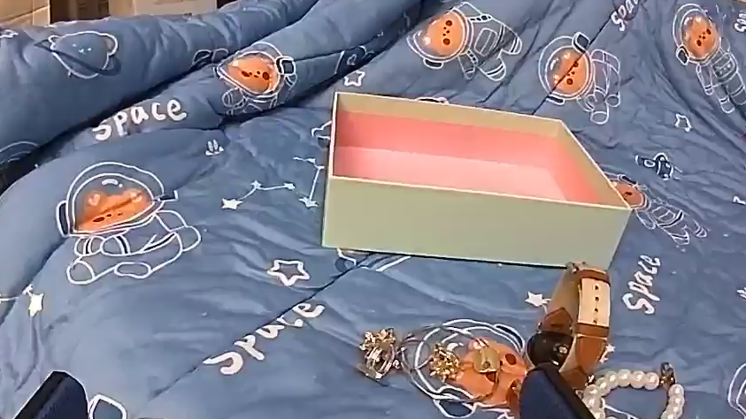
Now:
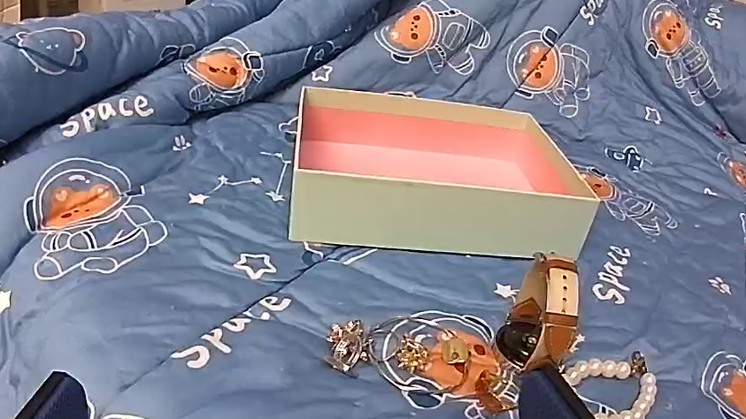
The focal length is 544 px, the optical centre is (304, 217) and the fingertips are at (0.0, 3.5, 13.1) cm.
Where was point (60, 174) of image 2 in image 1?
[93, 178]
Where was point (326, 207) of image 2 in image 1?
[358, 213]
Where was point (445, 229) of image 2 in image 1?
[477, 237]
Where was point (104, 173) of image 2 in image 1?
[137, 178]
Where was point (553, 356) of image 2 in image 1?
[583, 367]
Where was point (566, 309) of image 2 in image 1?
[598, 319]
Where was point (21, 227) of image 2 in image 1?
[54, 231]
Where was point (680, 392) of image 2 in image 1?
[707, 404]
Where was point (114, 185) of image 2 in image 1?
[147, 189]
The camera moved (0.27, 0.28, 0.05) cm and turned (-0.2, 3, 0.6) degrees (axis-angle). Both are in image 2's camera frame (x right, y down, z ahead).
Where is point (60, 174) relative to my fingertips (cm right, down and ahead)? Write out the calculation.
Match in image 1: (93, 178)
Lens distortion: too large to triangulate
Estimated depth ≈ 32.3 cm
Right of the camera ≈ -15.6 cm
Down from the camera ≈ -2.7 cm
From the fingertips = (right, down, depth) − fingertips = (-15.6, -2.7, 32.3) − (0.0, 3.5, 13.1) = (-15.6, -6.2, 19.2) cm
Between the fingers? no
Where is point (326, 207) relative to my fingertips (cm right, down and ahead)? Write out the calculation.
Match in image 1: (358, 213)
Lens distortion: small
Without the rotation = (358, 213) rotated by (0.2, -3, -0.6) degrees = (329, 211)
Parallax in y = 211 − 207 = 4 px, too small to triangulate
Estimated depth ≈ 32.2 cm
Right of the camera = (x − centre x) × depth ÷ focal length = (326 − 304) × 32.2 ÷ 544 = 1.3 cm
Down from the camera = (y − centre y) × depth ÷ focal length = (207 − 217) × 32.2 ÷ 544 = -0.6 cm
From the fingertips = (right, down, depth) − fingertips = (1.3, -0.6, 32.2) − (0.0, 3.5, 13.1) = (1.3, -4.1, 19.1) cm
Between the fingers? no
